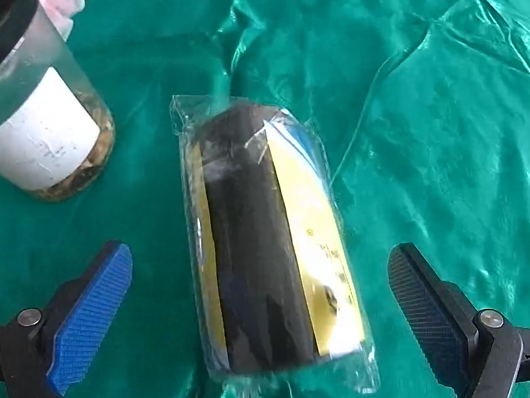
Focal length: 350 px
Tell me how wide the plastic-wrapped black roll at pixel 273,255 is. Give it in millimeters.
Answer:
60
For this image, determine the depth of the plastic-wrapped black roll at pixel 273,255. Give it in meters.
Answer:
0.119
